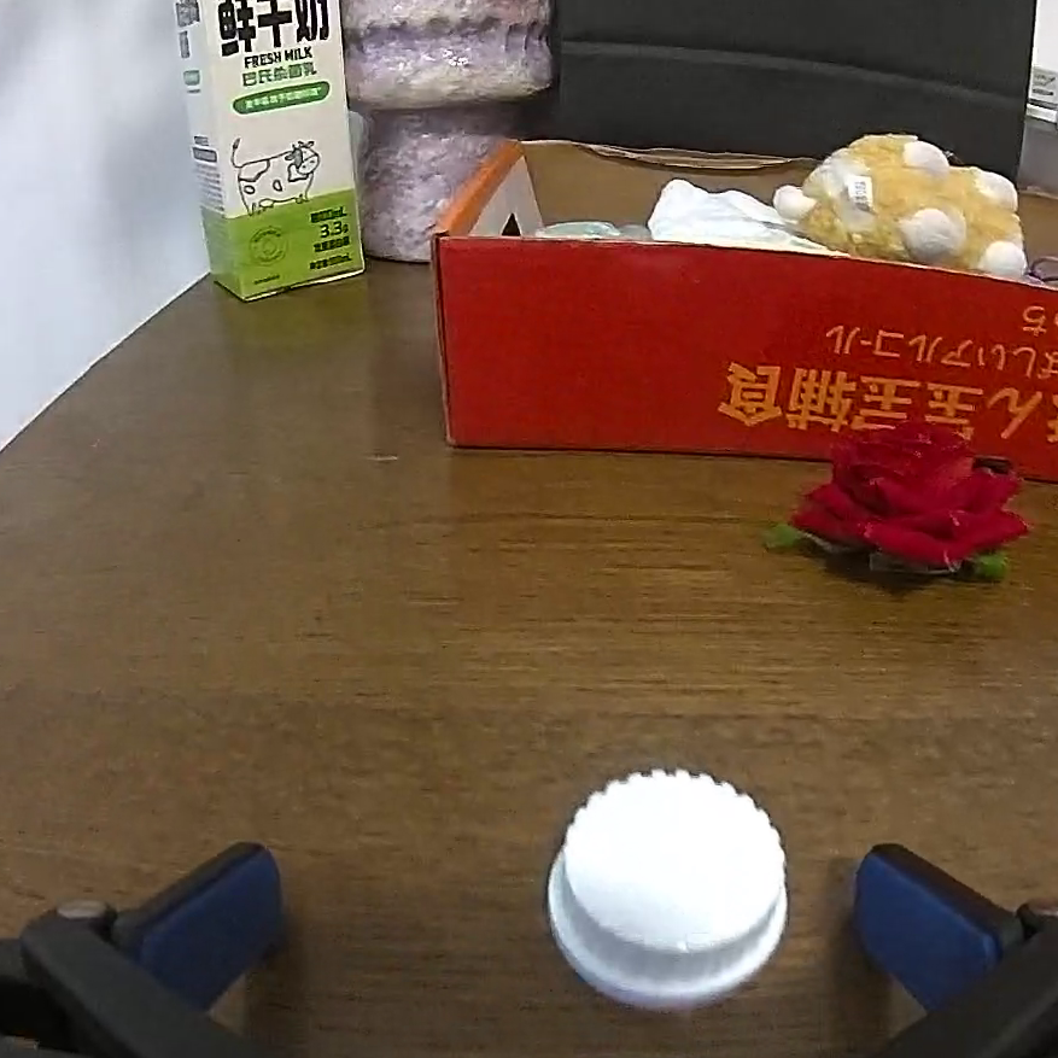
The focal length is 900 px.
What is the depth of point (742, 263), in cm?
23.9
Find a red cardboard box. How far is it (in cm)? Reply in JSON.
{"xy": [565, 343], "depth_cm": 26.0}
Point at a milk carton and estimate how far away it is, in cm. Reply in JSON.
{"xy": [257, 5], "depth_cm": 33.9}
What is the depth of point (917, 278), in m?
0.24
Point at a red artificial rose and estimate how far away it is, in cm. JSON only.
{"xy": [907, 495], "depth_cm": 21.4}
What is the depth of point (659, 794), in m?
0.15
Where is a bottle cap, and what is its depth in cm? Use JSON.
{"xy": [666, 881], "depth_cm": 14.0}
